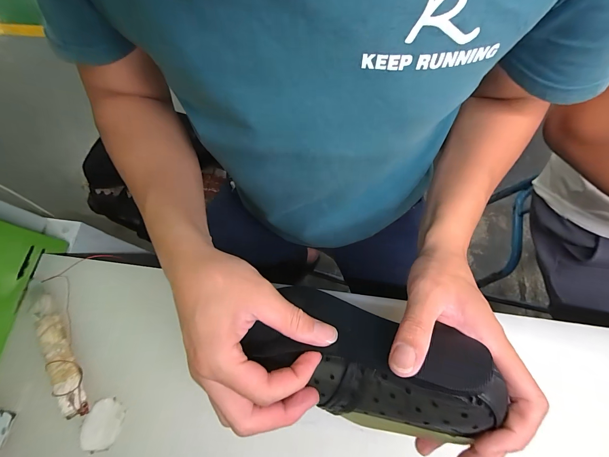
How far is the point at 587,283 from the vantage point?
46.5 centimetres

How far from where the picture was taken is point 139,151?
0.285 m

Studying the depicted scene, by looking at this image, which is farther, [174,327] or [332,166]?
[174,327]

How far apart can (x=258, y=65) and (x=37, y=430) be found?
417mm

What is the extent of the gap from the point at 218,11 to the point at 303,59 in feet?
0.198

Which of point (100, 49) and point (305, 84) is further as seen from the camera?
point (100, 49)

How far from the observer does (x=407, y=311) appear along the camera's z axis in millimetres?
218

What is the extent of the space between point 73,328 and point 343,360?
311mm

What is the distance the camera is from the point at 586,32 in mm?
205

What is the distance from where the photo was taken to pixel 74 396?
0.984ft

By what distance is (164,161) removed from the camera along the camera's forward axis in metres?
0.299

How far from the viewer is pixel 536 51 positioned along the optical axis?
0.231 meters

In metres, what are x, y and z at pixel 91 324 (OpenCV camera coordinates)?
(-0.249, 0.111, 0.336)

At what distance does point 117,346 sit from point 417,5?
16.69 inches

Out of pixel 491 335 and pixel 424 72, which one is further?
pixel 491 335

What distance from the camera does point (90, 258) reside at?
363 millimetres

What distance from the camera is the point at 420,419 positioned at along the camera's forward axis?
20.6 cm

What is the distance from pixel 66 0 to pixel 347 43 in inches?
8.49

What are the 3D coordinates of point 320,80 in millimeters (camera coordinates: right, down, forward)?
(11, -108, 209)

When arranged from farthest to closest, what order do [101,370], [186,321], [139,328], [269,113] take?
[139,328] > [101,370] > [269,113] > [186,321]

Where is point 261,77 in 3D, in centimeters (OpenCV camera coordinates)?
(-3.2, -11.2, 21.3)

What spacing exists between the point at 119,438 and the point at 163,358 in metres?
0.081

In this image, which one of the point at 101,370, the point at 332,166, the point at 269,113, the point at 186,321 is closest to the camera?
the point at 186,321
